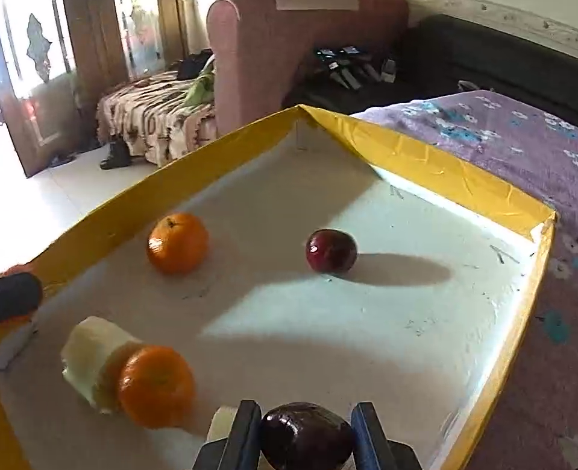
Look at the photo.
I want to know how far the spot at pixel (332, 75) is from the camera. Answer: Estimated at 50.4 in.
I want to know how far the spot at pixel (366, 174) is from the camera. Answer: Estimated at 11.7 in.
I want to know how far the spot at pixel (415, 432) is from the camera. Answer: Estimated at 5.4 in.
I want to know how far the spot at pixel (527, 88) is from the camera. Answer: Estimated at 44.7 in.
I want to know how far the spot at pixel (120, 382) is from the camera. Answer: Estimated at 5.2 in.
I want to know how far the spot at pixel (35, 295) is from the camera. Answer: Estimated at 5.6 in.
